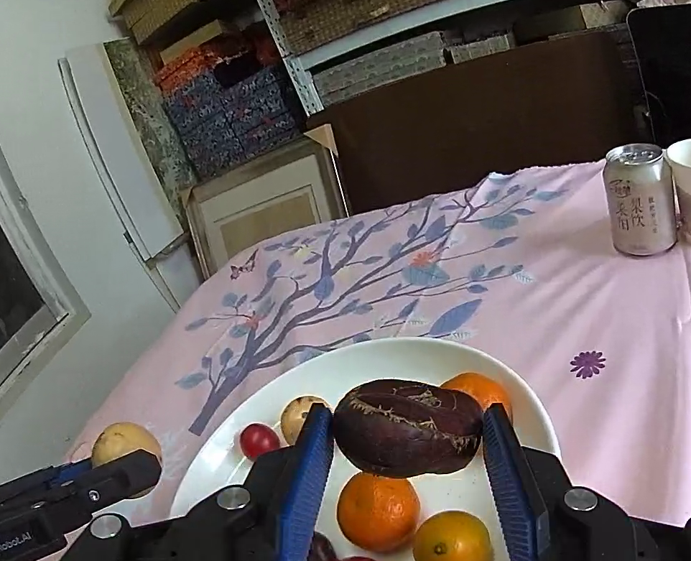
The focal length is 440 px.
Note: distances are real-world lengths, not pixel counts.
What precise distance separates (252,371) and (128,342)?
1134mm

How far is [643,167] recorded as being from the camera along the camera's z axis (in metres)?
0.292

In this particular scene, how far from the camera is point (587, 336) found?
0.288 meters

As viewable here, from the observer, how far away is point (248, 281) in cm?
67.7

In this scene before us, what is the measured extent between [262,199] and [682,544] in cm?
141.5

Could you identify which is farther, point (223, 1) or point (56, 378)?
point (223, 1)

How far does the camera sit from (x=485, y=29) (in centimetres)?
105.5

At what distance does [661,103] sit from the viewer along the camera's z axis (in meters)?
0.766

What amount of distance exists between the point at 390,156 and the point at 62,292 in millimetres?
1137

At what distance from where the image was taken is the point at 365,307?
1.515 feet

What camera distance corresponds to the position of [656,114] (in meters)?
0.786

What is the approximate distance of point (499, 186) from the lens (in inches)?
22.57

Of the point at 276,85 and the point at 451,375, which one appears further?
the point at 276,85

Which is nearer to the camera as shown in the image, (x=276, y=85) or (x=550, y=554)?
(x=550, y=554)

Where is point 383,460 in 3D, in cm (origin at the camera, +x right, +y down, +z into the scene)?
(0.9, 4.5, 10.4)

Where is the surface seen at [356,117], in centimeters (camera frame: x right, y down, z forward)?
(2.2, -46.7, 121.2)

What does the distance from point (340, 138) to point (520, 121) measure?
0.515 m
